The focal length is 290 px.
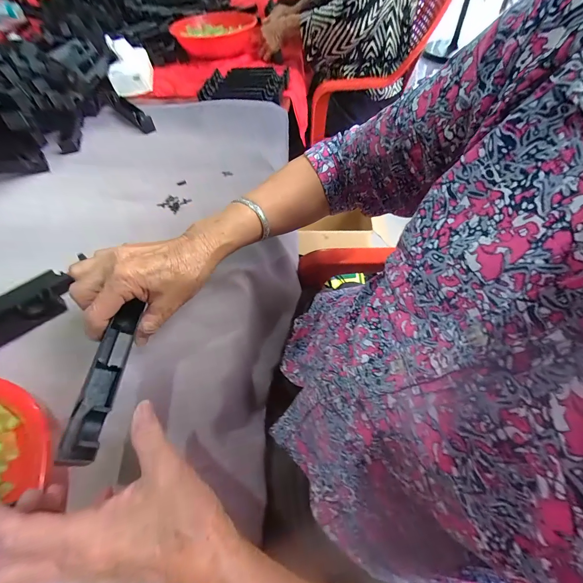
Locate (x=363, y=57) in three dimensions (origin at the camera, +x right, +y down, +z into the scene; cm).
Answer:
(21.6, -69.7, 85.2)

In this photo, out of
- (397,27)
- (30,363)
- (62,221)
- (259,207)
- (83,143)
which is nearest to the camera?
(259,207)

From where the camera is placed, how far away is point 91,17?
96.3 cm

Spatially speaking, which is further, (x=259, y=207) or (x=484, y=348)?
(x=259, y=207)

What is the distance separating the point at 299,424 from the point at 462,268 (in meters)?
0.295

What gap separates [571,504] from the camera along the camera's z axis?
4.49 inches

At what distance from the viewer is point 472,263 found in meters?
0.172

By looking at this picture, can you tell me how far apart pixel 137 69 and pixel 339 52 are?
1.714 feet

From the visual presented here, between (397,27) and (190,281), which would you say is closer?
(190,281)

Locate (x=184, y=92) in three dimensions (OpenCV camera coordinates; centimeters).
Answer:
(-30.3, -56.5, 81.2)

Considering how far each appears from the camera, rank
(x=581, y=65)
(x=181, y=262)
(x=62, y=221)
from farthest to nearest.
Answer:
(x=62, y=221), (x=181, y=262), (x=581, y=65)

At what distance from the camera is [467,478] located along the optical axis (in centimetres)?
16.3

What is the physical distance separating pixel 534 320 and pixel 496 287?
0.027 m

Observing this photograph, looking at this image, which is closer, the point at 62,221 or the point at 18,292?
the point at 18,292

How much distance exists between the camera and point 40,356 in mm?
358

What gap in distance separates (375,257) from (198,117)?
542 millimetres

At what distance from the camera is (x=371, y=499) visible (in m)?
0.273

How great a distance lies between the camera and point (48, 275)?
38.0 centimetres

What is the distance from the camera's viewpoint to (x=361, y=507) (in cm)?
28.3

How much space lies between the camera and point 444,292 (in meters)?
0.192

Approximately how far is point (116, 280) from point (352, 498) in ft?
1.005

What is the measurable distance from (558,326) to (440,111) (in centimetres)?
18.7

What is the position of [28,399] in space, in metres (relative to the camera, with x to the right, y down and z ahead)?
(-0.274, 0.112, 0.298)
